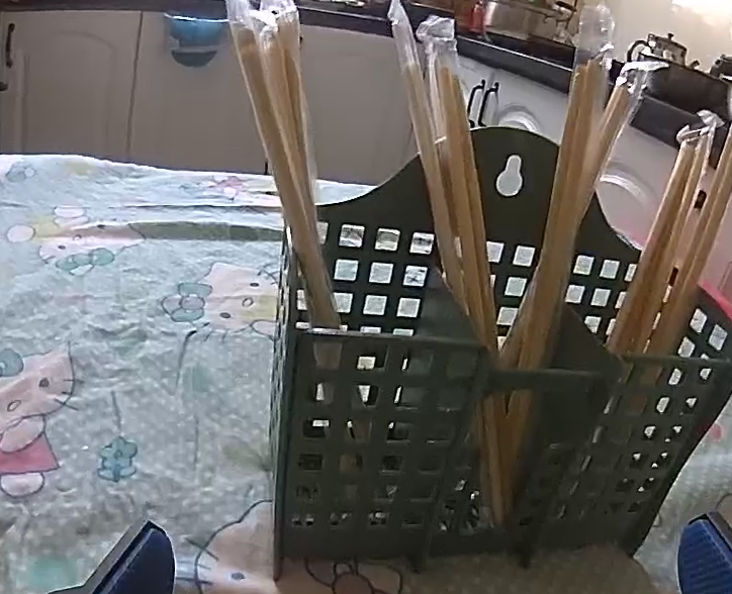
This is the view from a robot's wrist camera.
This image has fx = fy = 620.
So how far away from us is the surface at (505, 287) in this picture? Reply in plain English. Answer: Seen from the camera, the surface at (505, 287) lies at a depth of 0.262 meters.
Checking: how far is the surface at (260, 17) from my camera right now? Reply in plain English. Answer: The camera is separated from the surface at (260, 17) by 0.199 meters.
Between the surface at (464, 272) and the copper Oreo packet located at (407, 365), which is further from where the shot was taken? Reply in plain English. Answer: No copper Oreo packet in view, so I can't say.
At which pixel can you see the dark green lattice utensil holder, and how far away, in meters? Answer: (377, 426), 0.199 meters
